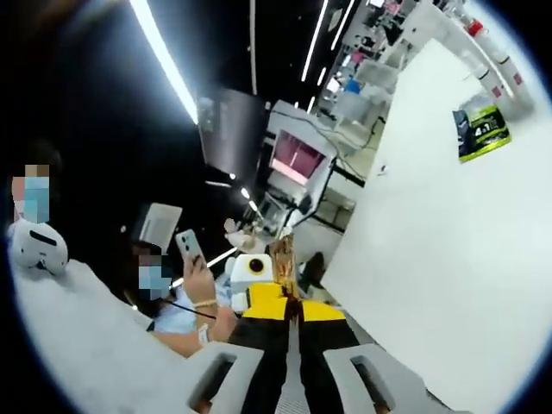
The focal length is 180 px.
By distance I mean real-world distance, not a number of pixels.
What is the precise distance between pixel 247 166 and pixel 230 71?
2.57 meters

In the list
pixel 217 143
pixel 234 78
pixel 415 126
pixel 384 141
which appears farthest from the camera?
pixel 234 78

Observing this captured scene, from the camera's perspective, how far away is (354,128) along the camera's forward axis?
9.448 ft

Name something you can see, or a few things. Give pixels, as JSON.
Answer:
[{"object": "phone", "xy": [186, 245]}, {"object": "sachet", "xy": [483, 129]}]

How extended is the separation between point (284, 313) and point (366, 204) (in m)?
0.48

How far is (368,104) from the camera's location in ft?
6.84

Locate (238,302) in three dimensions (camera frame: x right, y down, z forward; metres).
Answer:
(-0.053, 0.093, 0.177)

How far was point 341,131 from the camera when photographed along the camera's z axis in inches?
125.64

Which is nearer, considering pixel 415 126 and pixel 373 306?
pixel 373 306

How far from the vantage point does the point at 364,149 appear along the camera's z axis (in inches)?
128.21

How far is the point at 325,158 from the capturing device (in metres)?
0.69

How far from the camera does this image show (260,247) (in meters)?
2.32

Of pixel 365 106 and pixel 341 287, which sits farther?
pixel 365 106

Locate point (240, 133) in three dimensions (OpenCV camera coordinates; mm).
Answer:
(-205, -357, 707)

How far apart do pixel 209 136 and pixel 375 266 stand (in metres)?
0.89

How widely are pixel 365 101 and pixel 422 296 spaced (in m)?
2.78

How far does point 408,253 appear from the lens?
0.25m

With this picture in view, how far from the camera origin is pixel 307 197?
2.313 ft
